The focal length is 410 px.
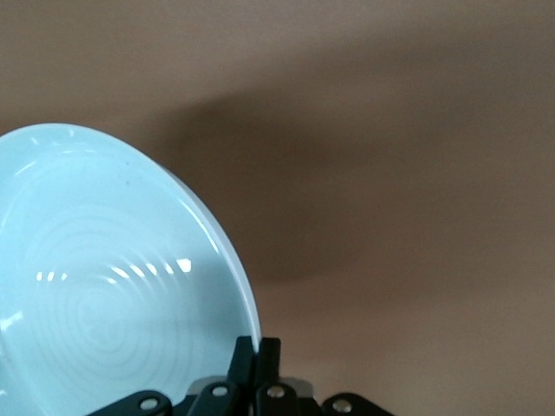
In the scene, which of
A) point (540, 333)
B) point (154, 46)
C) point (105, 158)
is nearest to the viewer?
point (105, 158)

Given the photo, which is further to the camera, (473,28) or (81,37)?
(81,37)

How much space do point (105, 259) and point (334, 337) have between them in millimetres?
337

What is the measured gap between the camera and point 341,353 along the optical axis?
47.3 cm

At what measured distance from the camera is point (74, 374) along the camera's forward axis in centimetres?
20.3

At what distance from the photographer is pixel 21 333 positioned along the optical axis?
0.674 ft

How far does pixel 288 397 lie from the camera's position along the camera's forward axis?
0.11 metres

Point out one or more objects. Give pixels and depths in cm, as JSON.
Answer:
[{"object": "plate", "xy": [98, 289], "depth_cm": 19.0}]

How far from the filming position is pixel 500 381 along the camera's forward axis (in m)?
0.47

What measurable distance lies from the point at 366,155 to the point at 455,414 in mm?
372

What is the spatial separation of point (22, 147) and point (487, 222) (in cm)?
38.3

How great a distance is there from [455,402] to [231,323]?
451 millimetres

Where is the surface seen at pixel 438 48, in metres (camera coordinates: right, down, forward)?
(0.132, -0.130, 0.327)

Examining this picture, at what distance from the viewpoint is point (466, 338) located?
1.478 feet

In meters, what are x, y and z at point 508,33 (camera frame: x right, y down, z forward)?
(0.185, -0.139, 0.318)

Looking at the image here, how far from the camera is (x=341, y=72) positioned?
34.0 cm

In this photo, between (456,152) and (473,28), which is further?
(456,152)

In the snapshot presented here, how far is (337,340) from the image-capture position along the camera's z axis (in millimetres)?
465
